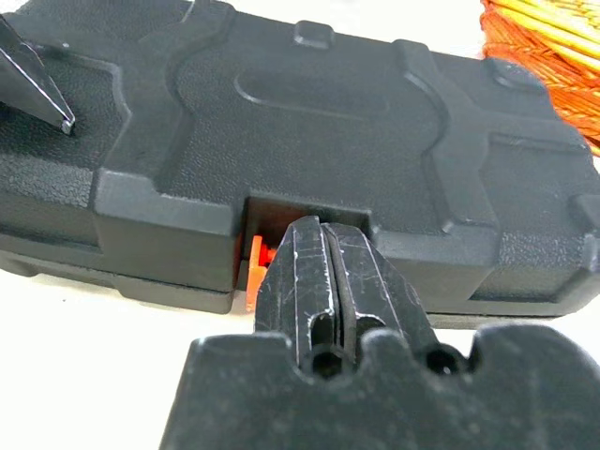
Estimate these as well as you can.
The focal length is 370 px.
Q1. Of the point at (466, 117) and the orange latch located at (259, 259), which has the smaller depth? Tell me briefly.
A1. The orange latch located at (259, 259) is the nearer one.

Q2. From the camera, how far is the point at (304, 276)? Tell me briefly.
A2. Roughly 7.3cm.

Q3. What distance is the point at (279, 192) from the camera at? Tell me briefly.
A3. About 10.7cm from the camera.

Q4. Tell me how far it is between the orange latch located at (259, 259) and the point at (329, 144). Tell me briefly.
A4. They're about 4.5cm apart.

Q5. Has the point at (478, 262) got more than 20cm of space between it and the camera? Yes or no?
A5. no

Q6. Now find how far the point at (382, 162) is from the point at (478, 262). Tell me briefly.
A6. It's about 4.3cm.

